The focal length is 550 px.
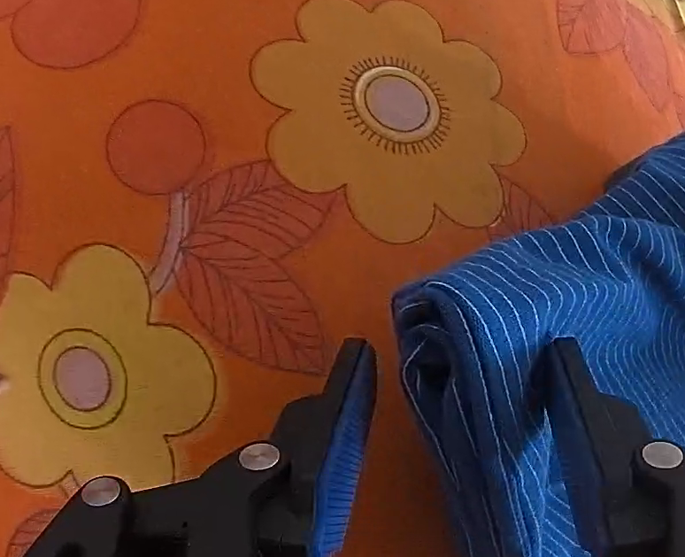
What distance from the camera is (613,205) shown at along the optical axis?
0.513 ft

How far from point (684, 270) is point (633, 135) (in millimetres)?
122

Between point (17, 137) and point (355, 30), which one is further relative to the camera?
point (355, 30)

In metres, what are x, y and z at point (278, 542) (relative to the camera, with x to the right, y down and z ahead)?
(-0.011, 0.038, 0.072)

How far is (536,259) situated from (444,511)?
80mm

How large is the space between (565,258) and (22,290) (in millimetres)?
149

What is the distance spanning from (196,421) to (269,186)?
74mm

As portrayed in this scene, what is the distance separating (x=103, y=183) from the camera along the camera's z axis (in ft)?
0.499

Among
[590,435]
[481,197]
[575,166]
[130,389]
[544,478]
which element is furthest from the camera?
[575,166]

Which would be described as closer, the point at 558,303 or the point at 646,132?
the point at 558,303

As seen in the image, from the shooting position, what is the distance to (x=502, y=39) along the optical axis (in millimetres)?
221

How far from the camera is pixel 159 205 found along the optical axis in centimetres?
15.6

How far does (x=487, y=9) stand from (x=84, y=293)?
206 mm

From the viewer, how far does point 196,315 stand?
0.150 metres

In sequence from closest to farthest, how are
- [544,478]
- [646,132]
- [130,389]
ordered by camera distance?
[544,478] → [130,389] → [646,132]

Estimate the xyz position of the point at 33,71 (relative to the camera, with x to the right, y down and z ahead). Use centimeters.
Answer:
(-10.9, -6.4, 15.4)

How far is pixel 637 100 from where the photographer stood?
9.44 inches

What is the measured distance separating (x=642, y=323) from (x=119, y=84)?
0.180 metres

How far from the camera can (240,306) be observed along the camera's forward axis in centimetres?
15.4

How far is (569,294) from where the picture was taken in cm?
12.2

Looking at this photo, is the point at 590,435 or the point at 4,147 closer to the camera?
the point at 590,435

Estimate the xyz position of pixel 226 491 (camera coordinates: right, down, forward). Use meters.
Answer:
(-0.019, 0.032, 0.077)

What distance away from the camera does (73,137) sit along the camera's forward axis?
0.153 meters
